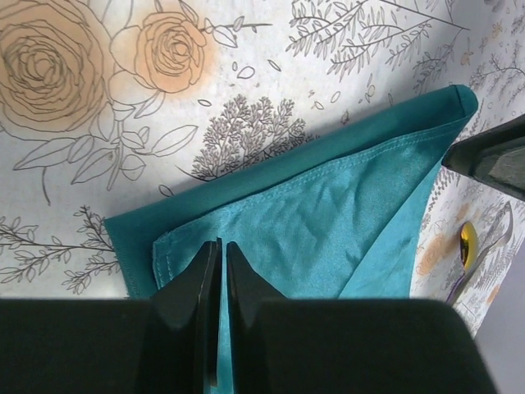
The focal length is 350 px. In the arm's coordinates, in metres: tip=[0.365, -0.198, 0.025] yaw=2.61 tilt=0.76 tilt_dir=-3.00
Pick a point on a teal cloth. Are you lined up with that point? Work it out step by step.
Teal cloth: pixel (317, 211)
Going straight down, the gripper lands at: (206, 234)
Error right in the picture ~ 0.072 m
Error up in the picture ~ -0.008 m, after correcting for the viewing angle (in raw pixels, the point is above the landing spot)
Picture right, in the arm's axes = (cos(yaw), sin(yaw)) = (cos(2.61), sin(2.61)) = (-0.862, 0.507)
Picture up, in the arm's axes = (-sin(yaw), cos(yaw)) = (-0.507, -0.862)
Move = error right * picture right + error up * picture up = 0.072 * (-0.862, 0.507) + (-0.008) * (-0.507, -0.862) = (-0.058, 0.043) m
New position = tip + move = (0.365, -0.198) + (-0.058, 0.043) = (0.307, -0.155) m
Distance to move = sqrt((-0.058)**2 + 0.043**2) = 0.072 m
Lined up (within 0.02 m)? 0.072 >= 0.02, so no
